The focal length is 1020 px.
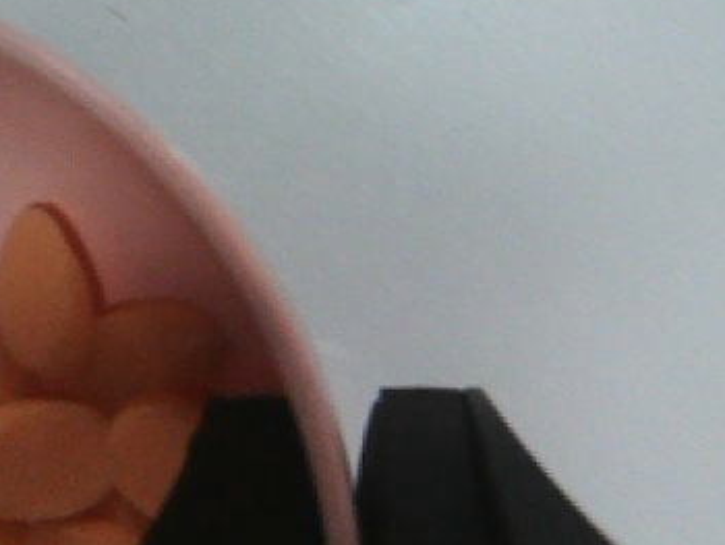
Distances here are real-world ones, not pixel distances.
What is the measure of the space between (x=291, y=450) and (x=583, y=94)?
23.8 centimetres

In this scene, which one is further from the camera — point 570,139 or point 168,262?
point 570,139

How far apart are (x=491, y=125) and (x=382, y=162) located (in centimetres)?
3.7

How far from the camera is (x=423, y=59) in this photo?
327 millimetres

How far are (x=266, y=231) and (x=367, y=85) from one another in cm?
5.8

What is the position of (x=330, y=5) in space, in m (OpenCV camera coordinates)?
(-0.011, -0.089, 0.334)

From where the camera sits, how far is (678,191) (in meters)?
0.312

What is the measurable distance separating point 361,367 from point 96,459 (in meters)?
0.164

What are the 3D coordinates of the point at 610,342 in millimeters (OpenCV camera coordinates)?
(72, 20, 305)

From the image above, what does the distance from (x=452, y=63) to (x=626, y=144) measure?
60 mm

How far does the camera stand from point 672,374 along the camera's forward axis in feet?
0.988

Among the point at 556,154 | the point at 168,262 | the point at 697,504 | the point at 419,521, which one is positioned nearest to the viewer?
the point at 419,521

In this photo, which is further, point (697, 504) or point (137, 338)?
point (697, 504)

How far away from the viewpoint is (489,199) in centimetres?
31.7

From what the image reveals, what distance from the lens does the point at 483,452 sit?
0.348 ft

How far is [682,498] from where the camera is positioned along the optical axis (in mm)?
294

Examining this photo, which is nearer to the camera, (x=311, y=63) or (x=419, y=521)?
(x=419, y=521)

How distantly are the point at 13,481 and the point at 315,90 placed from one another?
20.2cm

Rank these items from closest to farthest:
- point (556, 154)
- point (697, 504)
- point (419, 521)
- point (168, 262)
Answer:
point (419, 521) < point (168, 262) < point (697, 504) < point (556, 154)

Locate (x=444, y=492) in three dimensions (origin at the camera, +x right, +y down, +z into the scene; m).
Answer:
(0.008, 0.022, 0.104)

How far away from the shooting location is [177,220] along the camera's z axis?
14.0 cm

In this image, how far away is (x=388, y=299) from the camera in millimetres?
314

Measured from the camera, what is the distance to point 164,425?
0.146 meters
